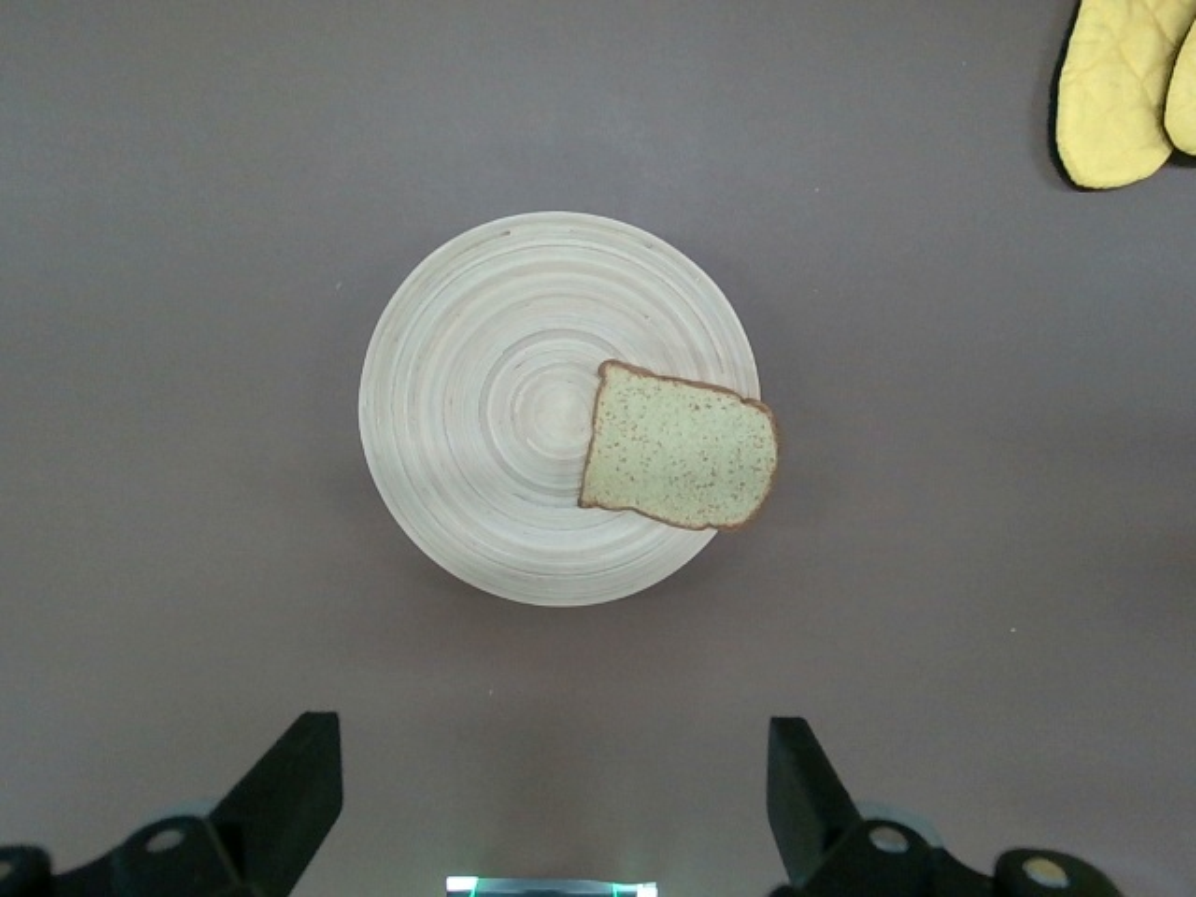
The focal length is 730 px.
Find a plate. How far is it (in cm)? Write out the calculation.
Position in the image: (492, 341)
Edges: (493, 593), (610, 221)
Size in the image = sqrt((610 - 493)^2 + (593 - 221)^2) = 390 px
Real size ≈ 29.7 cm
Distance from the camera = focal length * real size / size in the image = 730 * 29.7 / 390 = 55.6 cm
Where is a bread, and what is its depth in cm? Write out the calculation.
Position in the image: (683, 449)
Edges: (592, 432), (774, 470)
Size in the image = sqrt((774 - 592)^2 + (470 - 432)^2) = 186 px
Real size ≈ 13.8 cm
Distance from the camera = focal length * real size / size in the image = 730 * 13.8 / 186 = 54.2 cm
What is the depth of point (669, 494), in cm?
55.0
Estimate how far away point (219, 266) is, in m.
0.55
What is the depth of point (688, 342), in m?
0.55
